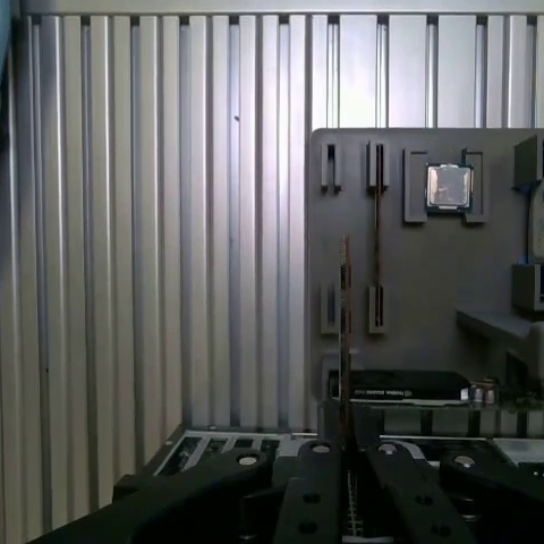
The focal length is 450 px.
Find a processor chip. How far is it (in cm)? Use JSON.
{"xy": [449, 192], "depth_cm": 33.8}
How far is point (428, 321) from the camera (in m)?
0.35
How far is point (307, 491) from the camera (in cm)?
9.3
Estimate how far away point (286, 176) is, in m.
0.36
